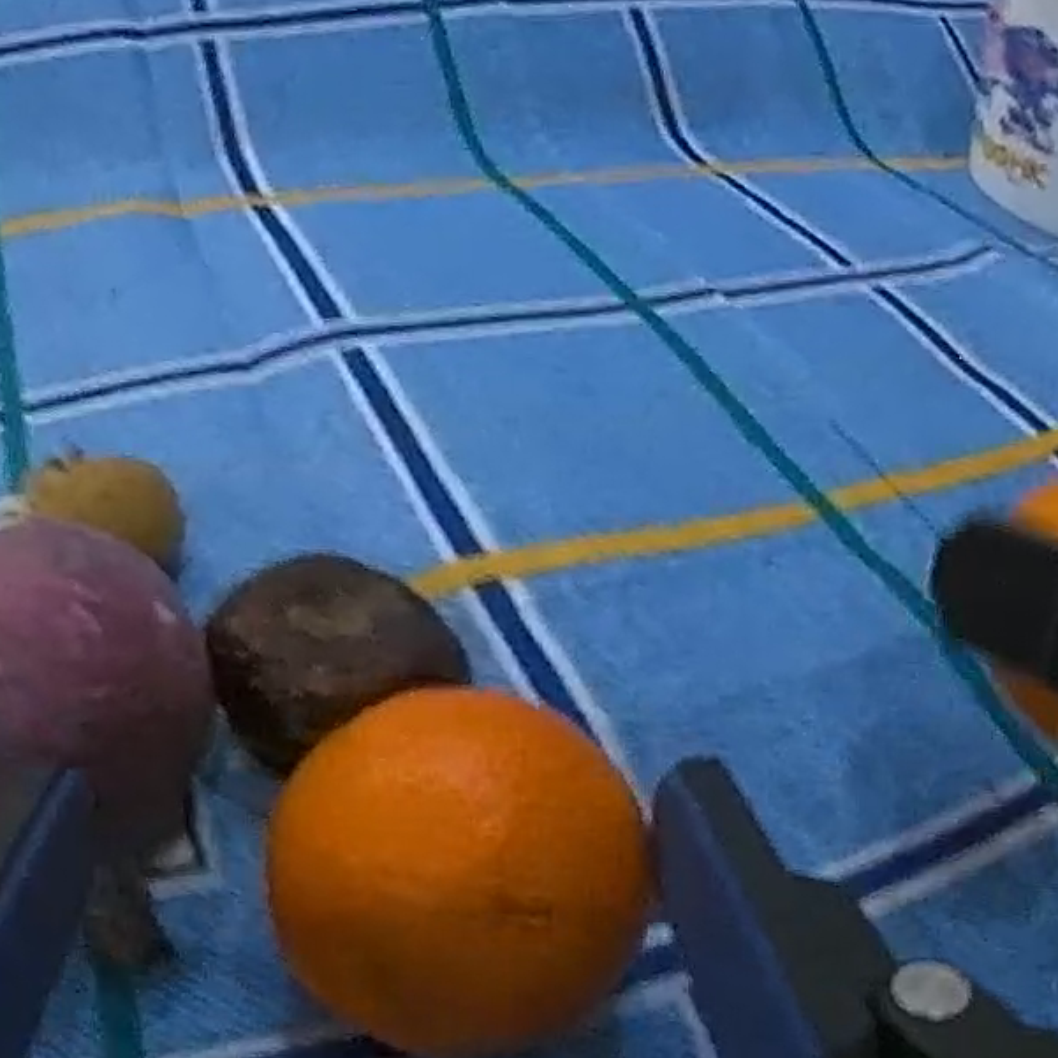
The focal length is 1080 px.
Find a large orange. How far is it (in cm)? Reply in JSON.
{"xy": [453, 863], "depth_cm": 10.8}
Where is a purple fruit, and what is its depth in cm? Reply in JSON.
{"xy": [43, 641], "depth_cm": 12.5}
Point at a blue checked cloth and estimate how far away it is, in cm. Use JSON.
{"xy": [315, 220], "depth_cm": 29.7}
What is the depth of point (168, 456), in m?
0.23
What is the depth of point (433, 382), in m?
0.24
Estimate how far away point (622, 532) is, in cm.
20.4
